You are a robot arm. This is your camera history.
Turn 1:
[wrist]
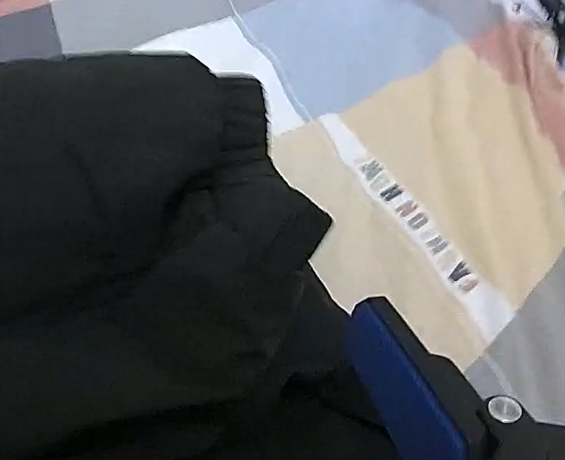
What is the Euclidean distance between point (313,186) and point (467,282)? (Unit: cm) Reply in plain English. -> Straight-line distance, point (313,186) to point (467,282): 13.0 cm.
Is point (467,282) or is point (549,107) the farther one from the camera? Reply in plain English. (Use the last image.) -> Depth comparison of point (467,282) and point (549,107): the farther is point (549,107).
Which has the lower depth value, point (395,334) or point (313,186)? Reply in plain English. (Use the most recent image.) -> Comparing point (395,334) and point (313,186), the smaller distance from the camera belongs to point (395,334).
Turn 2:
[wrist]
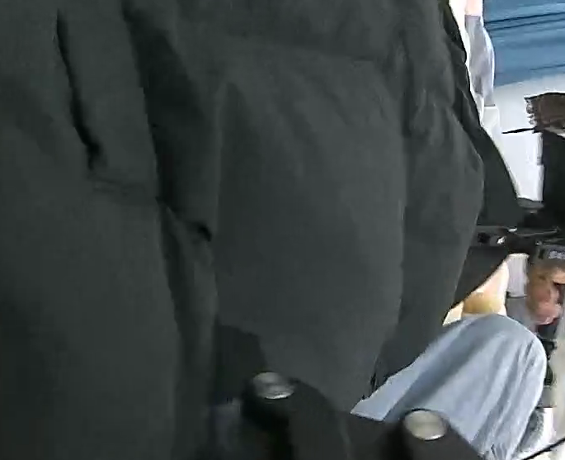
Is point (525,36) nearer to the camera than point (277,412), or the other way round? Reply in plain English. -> The nearer to the camera, of point (277,412) and point (525,36), is point (277,412).
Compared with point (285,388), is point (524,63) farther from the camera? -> yes
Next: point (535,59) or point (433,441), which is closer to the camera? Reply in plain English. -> Looking at point (535,59) and point (433,441), the camera sits closer to point (433,441).
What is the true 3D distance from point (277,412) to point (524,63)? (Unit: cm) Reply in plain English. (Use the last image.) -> The actual distance between point (277,412) and point (524,63) is close to 226.3 cm.
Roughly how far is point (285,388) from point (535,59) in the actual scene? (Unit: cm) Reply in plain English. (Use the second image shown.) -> From point (285,388) to point (535,59) it is 225.6 cm.
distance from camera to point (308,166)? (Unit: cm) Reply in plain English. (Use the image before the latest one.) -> The distance from the camera to point (308,166) comes out to 38.3 cm.
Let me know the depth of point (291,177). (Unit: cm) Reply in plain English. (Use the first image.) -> Measured from the camera, point (291,177) is 37.2 cm away.
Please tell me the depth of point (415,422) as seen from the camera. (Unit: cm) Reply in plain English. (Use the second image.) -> As far as I can tell, point (415,422) is 8.3 cm from the camera.
